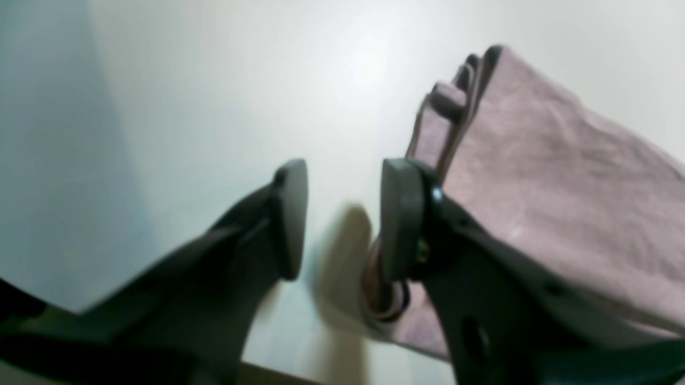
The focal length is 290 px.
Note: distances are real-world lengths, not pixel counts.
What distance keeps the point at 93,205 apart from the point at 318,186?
9.5cm

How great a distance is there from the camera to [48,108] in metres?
0.119

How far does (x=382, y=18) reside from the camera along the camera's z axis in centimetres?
14.4

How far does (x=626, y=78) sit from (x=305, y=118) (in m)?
0.195

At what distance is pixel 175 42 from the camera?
0.421ft

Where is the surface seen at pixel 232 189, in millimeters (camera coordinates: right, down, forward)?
(-52, -3, 132)

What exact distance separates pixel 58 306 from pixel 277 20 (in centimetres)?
15.7

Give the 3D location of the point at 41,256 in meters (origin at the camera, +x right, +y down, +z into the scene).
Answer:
(-0.127, 0.025, 0.118)

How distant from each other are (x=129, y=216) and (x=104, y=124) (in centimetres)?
4.0

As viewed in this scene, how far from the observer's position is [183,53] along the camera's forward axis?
0.423ft

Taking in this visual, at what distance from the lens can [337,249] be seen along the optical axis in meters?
0.138

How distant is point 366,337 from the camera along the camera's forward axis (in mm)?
138

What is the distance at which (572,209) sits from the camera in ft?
0.529

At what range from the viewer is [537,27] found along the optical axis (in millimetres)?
161

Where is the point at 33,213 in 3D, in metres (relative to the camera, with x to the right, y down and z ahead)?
(-0.130, 0.007, 0.118)

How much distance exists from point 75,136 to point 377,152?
13.1 centimetres

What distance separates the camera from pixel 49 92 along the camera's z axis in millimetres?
119

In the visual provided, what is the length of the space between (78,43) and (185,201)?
8.0 centimetres
